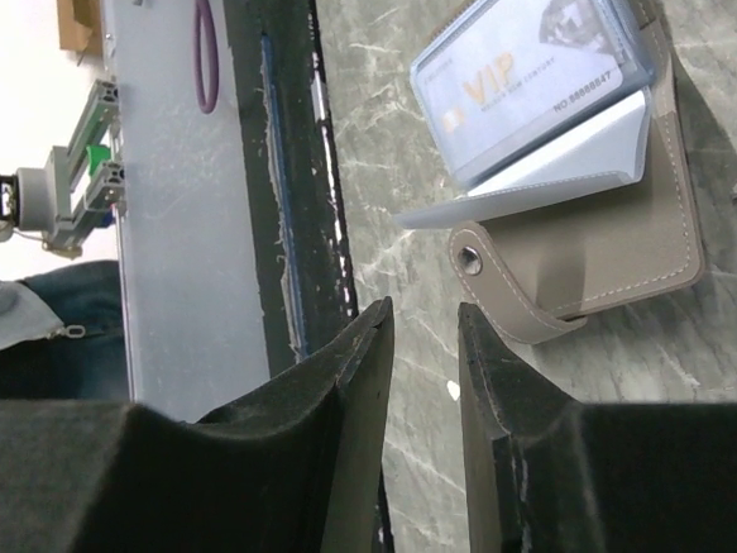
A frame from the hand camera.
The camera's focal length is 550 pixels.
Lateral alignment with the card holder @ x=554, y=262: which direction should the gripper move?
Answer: Right
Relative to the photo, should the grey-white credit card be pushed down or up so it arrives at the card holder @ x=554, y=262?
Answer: Down
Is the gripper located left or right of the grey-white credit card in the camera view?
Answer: Left
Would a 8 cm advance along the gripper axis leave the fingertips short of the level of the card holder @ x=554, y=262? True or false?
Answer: False
